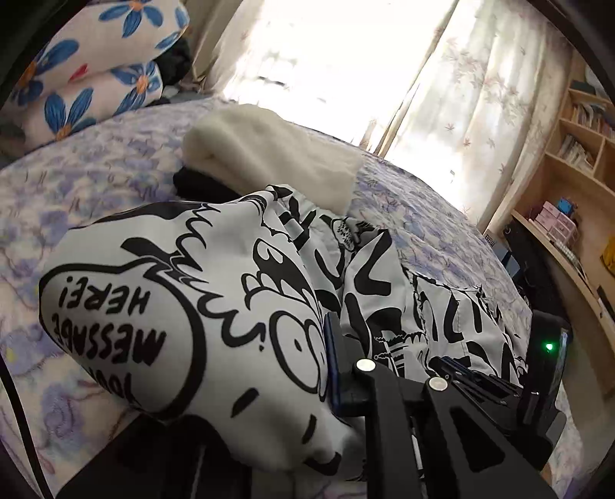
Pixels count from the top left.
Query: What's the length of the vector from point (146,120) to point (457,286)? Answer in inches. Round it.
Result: ~34 inches
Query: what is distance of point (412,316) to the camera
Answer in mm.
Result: ~231 millimetres
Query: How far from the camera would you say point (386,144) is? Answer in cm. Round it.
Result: ~113 centimetres
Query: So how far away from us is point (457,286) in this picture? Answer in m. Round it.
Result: ~0.42 metres
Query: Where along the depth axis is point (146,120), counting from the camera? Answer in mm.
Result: ~449 millimetres
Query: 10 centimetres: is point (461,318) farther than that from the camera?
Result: yes
